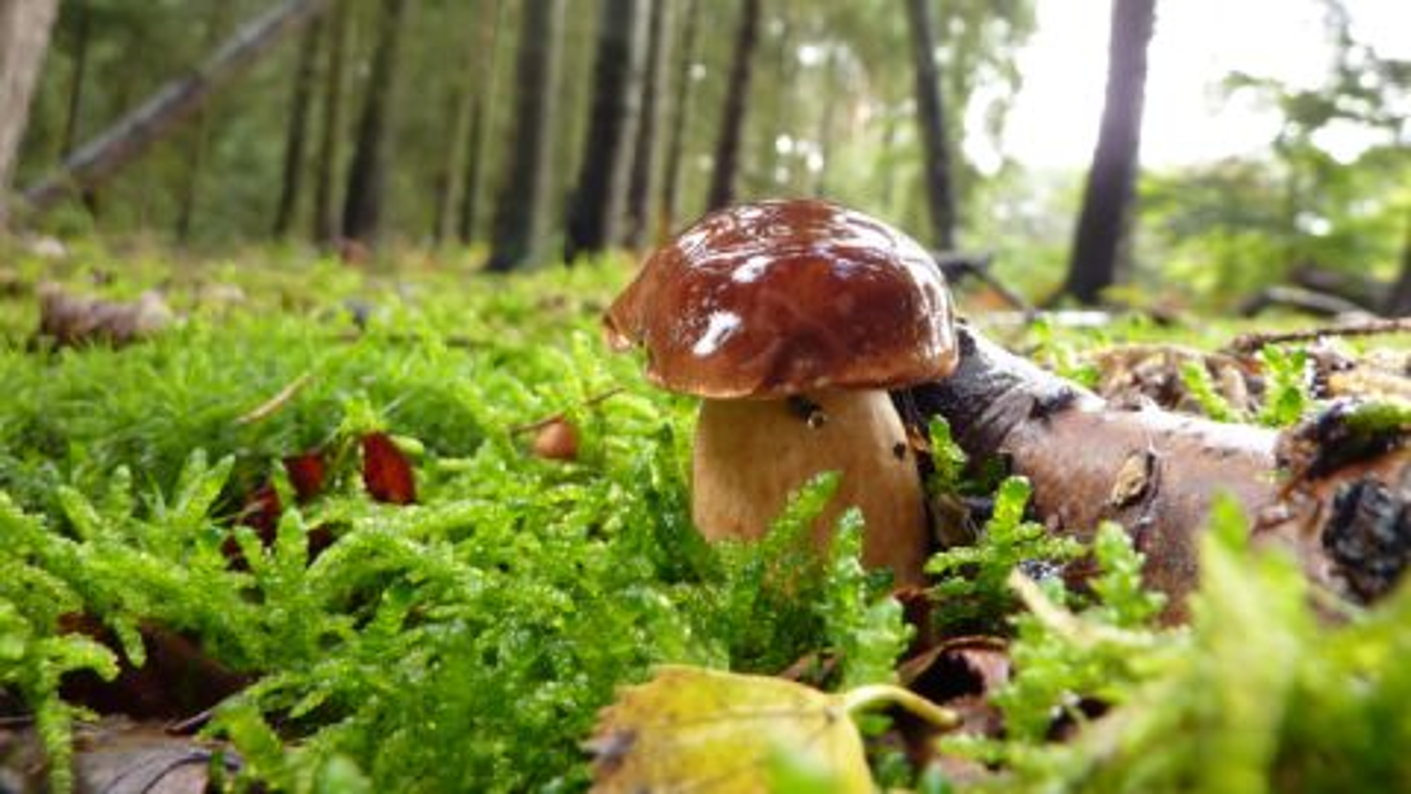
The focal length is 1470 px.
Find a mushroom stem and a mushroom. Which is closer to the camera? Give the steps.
Mushroom stem: pixel (803, 451), depth ≈ 34.6 cm
Mushroom: pixel (795, 366), depth ≈ 30.6 cm
Comparison: 30.6 < 34.6
Closer: mushroom
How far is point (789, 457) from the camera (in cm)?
34.7
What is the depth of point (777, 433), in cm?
34.9
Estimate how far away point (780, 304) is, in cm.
30.9
